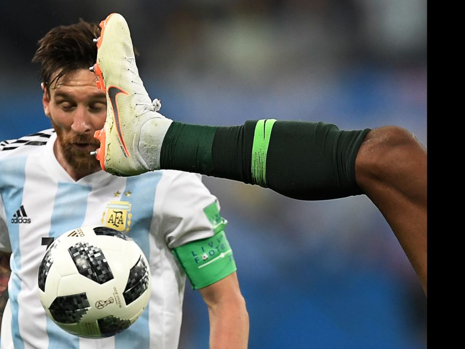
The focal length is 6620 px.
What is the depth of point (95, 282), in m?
12.40
